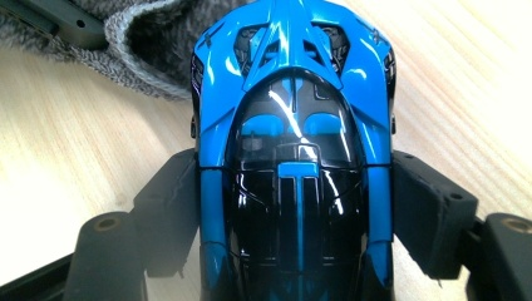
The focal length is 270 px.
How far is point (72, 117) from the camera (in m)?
0.149
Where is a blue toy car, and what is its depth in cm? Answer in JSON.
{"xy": [294, 63], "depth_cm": 7.9}
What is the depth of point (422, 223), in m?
0.068
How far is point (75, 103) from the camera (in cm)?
15.1
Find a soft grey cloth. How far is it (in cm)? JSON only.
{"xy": [153, 28], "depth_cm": 13.4}
